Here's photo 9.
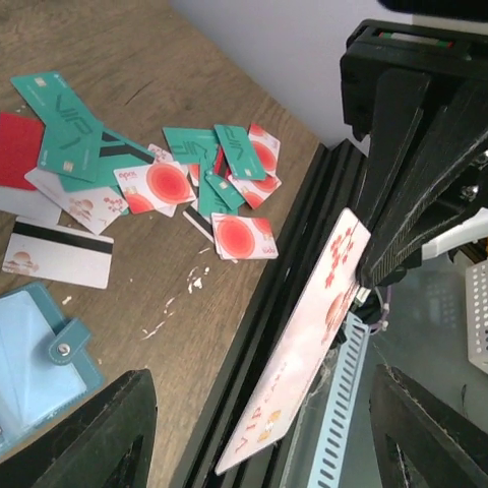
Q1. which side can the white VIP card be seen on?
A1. Left.

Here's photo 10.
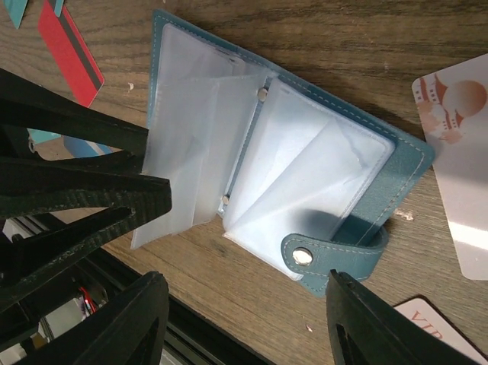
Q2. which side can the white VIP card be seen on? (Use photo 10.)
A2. Right.

